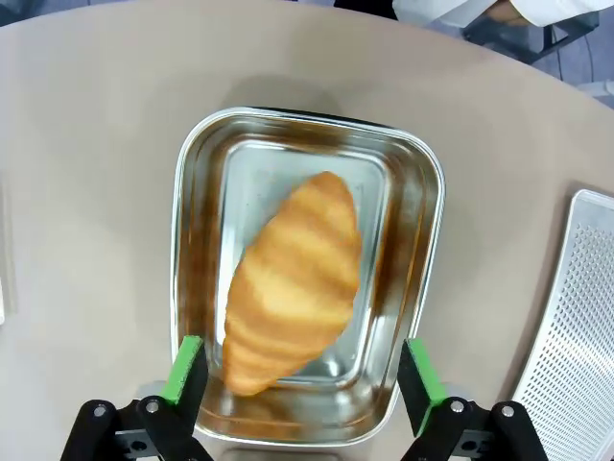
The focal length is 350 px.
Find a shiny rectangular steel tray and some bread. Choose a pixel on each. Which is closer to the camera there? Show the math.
Shiny rectangular steel tray: at (244, 157), depth ~ 19.8 cm
Bread: at (295, 280), depth ~ 16.9 cm
Compare the depths: 16.9 < 19.8
Answer: bread
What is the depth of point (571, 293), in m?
0.242
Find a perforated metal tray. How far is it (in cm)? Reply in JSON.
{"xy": [566, 386], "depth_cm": 27.4}
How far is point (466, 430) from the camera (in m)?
0.077
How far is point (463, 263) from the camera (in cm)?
22.7
